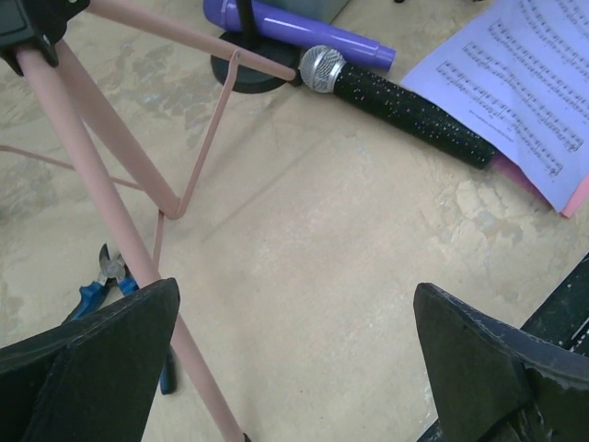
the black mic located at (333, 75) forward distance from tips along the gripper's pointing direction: 13.0in
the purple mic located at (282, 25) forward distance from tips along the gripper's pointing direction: 15.6in
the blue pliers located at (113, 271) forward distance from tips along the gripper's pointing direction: 5.2in
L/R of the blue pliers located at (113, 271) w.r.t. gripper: left
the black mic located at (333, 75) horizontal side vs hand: right
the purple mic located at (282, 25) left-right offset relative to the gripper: 1.2in left
